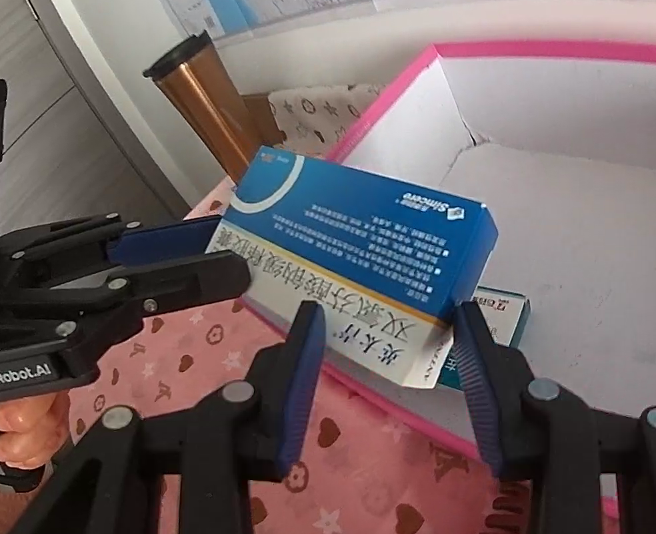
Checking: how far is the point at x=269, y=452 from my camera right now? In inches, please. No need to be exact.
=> about 3 in
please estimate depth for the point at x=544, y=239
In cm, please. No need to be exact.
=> about 25 cm
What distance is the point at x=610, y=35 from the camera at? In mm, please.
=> about 200 mm
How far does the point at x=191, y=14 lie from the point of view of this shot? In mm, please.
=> about 556 mm
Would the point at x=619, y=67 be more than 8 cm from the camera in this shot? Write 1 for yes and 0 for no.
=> 1
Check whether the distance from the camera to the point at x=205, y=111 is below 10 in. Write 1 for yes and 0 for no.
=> 0
